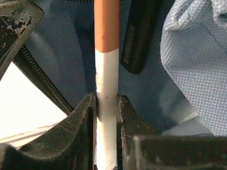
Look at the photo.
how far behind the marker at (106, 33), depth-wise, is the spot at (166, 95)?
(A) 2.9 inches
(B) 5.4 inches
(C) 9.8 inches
A
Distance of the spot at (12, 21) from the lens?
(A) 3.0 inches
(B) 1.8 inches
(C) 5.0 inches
C
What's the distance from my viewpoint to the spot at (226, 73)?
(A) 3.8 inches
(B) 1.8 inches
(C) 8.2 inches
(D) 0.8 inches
A
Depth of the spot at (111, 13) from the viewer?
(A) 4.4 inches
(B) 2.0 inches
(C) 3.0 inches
A
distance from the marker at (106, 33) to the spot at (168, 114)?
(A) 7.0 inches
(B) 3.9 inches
B
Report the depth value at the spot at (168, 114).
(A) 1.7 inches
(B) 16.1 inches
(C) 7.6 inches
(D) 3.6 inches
C
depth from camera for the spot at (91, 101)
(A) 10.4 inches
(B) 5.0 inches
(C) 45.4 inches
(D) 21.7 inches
B
